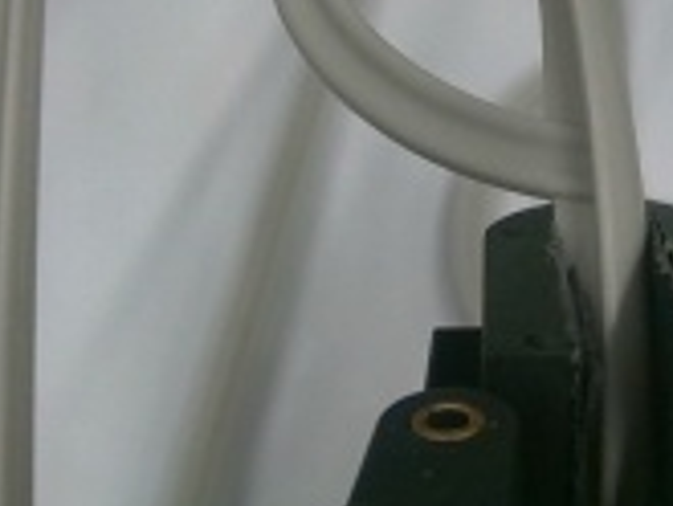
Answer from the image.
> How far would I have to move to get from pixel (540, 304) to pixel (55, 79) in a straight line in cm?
approx. 27.1 cm
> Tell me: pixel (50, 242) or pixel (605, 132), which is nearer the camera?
pixel (605, 132)
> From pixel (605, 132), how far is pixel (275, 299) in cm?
approx. 16.6 cm
